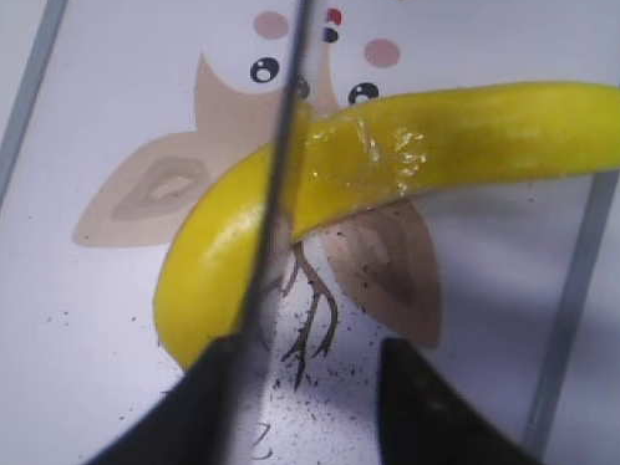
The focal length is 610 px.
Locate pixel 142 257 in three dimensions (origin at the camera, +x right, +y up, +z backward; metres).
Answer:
(-0.062, -0.009, -0.225)

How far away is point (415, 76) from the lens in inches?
8.80

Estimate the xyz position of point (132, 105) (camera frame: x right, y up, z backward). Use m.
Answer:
(-0.067, 0.048, -0.228)

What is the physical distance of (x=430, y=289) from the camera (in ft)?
0.717

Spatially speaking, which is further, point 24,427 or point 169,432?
point 24,427

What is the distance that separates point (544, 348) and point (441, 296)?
0.040m

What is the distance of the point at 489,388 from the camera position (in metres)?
0.217

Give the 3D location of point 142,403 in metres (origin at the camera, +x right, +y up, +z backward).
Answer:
(-0.061, -0.062, -0.224)

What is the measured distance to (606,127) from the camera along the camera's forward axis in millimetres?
187

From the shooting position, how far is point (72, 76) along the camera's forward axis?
23.0cm

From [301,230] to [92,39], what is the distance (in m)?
0.113

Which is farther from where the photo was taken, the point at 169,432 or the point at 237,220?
the point at 237,220

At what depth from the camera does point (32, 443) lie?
227 mm

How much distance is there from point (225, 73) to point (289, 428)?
13.2cm

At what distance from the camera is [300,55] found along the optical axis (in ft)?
0.741

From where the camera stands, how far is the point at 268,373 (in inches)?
8.66

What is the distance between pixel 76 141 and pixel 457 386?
6.52 inches

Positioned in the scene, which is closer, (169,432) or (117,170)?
(169,432)

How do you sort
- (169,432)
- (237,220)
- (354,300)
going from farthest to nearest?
1. (354,300)
2. (237,220)
3. (169,432)

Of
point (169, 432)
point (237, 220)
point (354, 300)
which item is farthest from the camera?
point (354, 300)

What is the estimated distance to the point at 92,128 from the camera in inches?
9.01

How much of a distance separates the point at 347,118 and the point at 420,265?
6.1 cm

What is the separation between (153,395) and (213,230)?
2.89 inches
